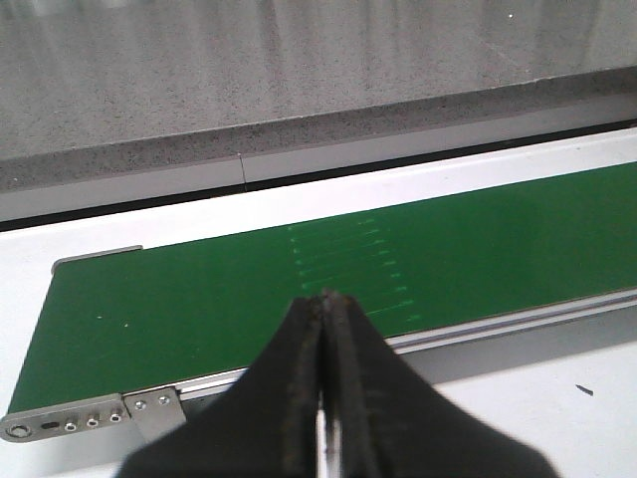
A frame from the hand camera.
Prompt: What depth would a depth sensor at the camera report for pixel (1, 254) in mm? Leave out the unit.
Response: 562

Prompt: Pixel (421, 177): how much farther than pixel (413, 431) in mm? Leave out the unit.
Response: 560

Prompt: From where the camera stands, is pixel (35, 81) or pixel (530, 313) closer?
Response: pixel (530, 313)

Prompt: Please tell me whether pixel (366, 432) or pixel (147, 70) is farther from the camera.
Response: pixel (147, 70)

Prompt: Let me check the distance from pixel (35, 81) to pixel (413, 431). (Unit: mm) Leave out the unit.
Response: 816

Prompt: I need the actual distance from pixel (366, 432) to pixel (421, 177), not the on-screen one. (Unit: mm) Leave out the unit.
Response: 577

